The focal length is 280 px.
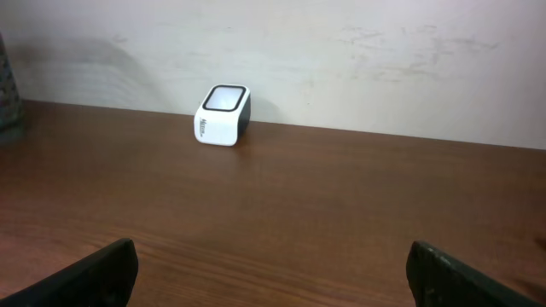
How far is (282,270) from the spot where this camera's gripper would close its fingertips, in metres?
0.226

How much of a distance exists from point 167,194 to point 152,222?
0.060 m

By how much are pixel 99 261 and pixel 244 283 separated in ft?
0.772

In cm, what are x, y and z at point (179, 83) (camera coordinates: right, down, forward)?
(-22.1, -16.9, 67.2)

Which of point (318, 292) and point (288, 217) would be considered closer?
point (318, 292)

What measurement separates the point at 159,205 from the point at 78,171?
0.633ft

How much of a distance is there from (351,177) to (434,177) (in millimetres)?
141

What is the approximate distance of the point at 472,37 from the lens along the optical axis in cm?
49.1

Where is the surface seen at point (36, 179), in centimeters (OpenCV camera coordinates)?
(-38.3, 4.4, 44.8)

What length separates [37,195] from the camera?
16.13 inches

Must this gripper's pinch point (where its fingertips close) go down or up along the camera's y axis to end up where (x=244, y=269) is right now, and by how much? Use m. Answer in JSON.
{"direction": "down", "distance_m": 0.092}

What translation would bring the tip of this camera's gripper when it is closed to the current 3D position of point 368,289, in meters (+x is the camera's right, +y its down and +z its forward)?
(0.100, 0.105, 0.186)

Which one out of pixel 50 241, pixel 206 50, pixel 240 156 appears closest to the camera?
pixel 50 241

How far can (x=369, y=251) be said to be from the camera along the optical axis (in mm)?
323

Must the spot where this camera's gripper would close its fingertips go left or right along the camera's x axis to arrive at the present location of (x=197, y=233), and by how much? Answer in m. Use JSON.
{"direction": "left", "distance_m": 0.092}

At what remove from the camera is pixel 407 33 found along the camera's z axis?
513 millimetres

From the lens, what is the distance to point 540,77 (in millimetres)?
494

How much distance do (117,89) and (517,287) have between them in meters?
0.850

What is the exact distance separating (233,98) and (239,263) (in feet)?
1.156

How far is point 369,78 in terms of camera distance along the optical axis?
1.853 feet

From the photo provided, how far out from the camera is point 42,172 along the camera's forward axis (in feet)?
1.530

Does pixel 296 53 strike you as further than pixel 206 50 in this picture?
No

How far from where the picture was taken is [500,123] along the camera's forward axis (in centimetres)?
54.6

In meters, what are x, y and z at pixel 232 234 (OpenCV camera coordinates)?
(-0.047, 0.103, 0.345)

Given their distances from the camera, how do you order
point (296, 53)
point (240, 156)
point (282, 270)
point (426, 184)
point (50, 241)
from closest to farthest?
point (282, 270) < point (50, 241) < point (426, 184) < point (240, 156) < point (296, 53)

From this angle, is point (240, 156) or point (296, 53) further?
point (296, 53)

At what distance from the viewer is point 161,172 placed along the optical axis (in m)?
0.469
